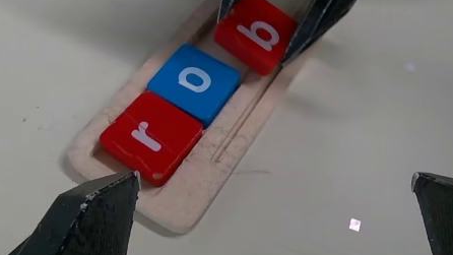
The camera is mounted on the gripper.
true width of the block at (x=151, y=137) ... 3.1 cm
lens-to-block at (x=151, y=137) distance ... 15.9 cm
